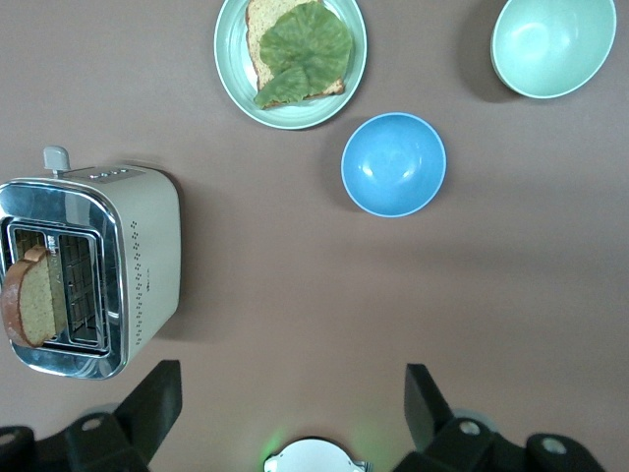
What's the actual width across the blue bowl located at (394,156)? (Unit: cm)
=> About 13.4 centimeters, judging by the image.
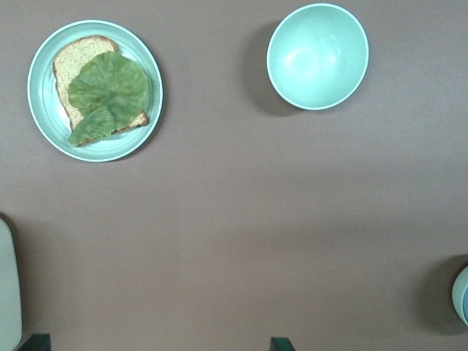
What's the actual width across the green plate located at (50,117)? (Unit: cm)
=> About 19.7 centimeters, judging by the image.
